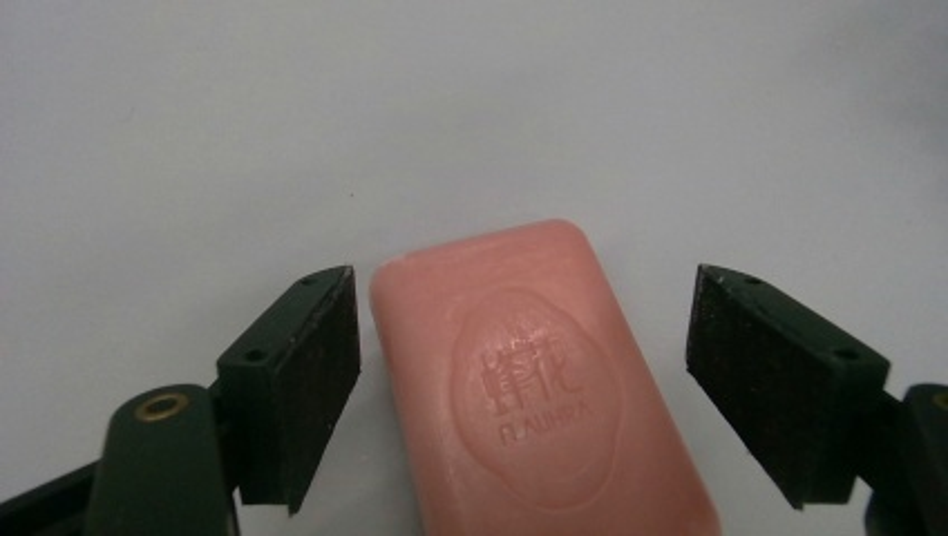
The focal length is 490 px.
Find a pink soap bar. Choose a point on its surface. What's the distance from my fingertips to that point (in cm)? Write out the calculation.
Where the fingertips would meet: at (515, 300), depth ≈ 11.4 cm
Pink soap bar: at (548, 452), depth ≈ 8.7 cm
Forward = object depth - fingertip depth = 8.7 - 11.4 = -2.7 cm
Right of the fingertips ≈ 0.4 cm
Down from the fingertips ≈ 2.6 cm
Total distance = √(forward² + right² + down²) = √((-2.7)² + 0.4² + 2.6²) = 3.8 cm
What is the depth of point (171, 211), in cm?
14.1
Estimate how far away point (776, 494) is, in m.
0.12
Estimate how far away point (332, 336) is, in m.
0.08
